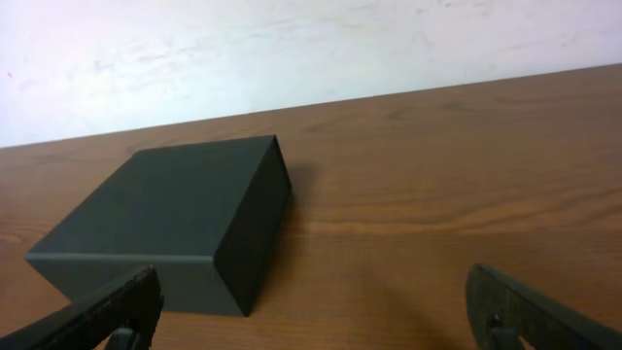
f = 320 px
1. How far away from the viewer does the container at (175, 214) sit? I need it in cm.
28.8 cm
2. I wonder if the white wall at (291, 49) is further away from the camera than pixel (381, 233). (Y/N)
Y
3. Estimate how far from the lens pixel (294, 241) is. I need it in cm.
34.0 cm
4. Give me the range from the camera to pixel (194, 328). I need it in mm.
281 mm
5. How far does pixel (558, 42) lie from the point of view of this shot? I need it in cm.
49.3 cm
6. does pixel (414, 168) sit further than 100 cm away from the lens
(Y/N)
N
